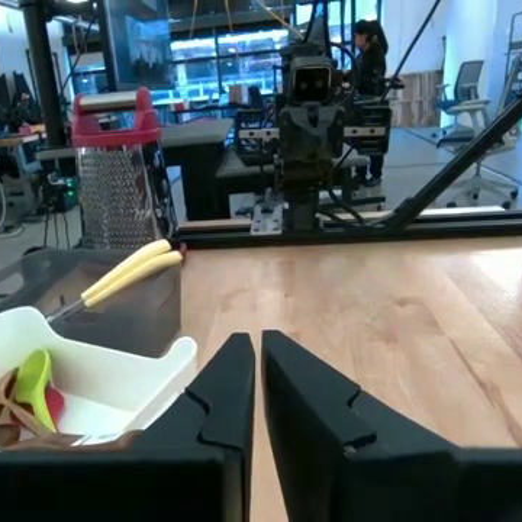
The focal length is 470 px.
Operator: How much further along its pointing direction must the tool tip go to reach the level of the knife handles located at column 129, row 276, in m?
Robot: That'd be 0.366 meters.
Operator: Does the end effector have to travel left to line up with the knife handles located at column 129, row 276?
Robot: yep
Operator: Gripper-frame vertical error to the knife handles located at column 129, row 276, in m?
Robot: It's 0.124 meters down.
